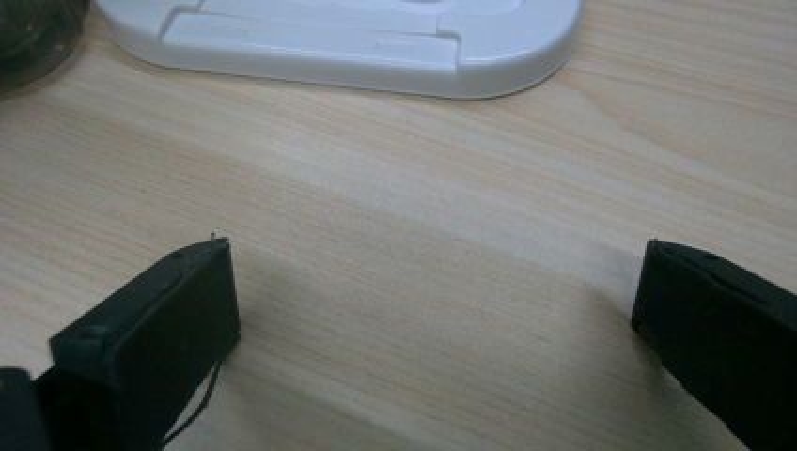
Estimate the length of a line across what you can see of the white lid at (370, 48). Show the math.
Physical span: about 14.6 cm
Edge pixels: (126, 48), (570, 48)
Apparent span = 570 - 126 = 444 px
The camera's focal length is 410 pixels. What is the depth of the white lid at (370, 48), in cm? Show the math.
Depth = focal length * physical span / apparent span = 410 * 14.6 / 444 = 13.5 cm
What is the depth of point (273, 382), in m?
0.09
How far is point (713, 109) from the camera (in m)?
0.13
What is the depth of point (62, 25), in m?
0.14
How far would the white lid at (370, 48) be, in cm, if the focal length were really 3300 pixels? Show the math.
Depth = focal length * physical span / apparent span = 3300 * 14.6 / 444 = 108.5 cm
